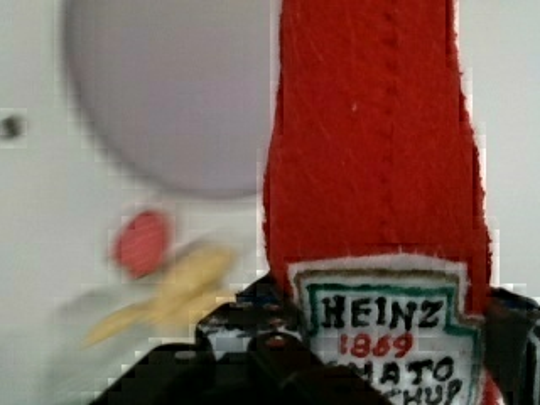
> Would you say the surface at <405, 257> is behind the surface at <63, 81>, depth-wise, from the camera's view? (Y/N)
N
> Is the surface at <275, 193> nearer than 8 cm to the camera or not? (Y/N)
N
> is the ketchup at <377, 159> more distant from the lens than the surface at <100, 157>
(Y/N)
N
